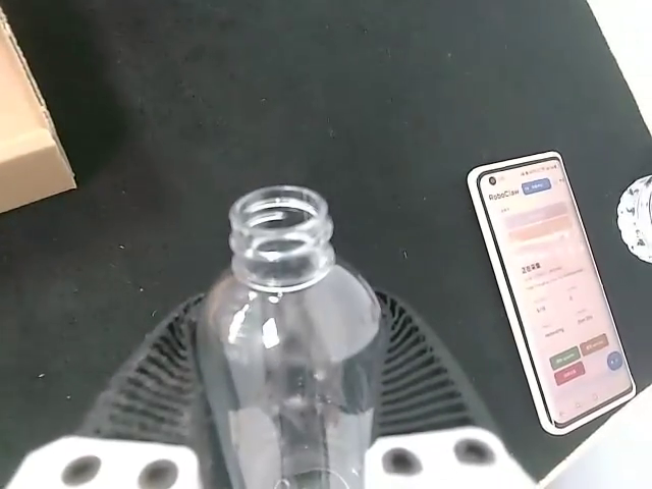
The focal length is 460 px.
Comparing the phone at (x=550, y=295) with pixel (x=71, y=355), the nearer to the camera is pixel (x=71, y=355).
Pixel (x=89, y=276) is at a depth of 207 mm.
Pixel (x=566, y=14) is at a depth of 330 mm.
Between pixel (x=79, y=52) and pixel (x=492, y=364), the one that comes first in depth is pixel (x=79, y=52).
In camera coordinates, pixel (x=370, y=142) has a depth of 259 mm.
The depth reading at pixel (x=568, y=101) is 313 mm.
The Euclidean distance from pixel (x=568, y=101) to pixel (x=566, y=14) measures 69 mm.
